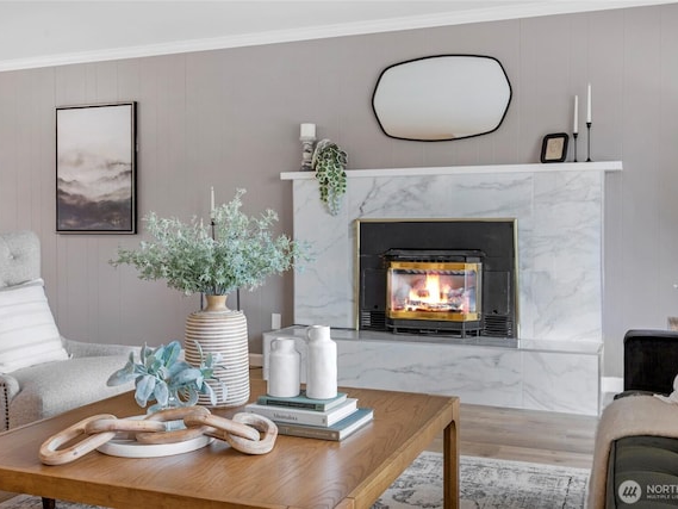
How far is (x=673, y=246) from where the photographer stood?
4486 millimetres

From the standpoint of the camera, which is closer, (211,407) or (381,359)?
(211,407)

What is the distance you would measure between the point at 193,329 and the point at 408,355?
2531 mm

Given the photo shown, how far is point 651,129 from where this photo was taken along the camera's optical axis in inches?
178

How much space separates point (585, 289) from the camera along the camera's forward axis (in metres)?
4.52

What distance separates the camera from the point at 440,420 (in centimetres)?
221

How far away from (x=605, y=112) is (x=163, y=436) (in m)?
3.77

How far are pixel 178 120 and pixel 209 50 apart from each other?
60 cm

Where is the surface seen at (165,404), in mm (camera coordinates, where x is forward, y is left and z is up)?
(1912, 451, -390)

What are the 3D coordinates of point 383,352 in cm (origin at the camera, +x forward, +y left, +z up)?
(463, -28, -62)

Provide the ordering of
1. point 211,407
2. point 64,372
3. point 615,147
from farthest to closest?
point 615,147, point 64,372, point 211,407

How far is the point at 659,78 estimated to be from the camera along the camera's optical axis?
14.7 ft

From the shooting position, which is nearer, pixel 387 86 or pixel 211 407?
pixel 211 407

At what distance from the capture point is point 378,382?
15.2 ft

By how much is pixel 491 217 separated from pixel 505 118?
67 cm

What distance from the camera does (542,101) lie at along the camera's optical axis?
4756 mm

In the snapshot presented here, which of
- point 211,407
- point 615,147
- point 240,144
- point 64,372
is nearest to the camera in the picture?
point 211,407

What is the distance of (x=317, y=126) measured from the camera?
5346mm

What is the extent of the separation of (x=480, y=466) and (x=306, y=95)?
3.17 metres

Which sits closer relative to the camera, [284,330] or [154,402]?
[154,402]

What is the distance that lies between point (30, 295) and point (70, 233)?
3.02m

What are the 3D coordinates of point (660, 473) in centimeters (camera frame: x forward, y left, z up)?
(166, -73, -50)

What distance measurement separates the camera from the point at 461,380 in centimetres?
444
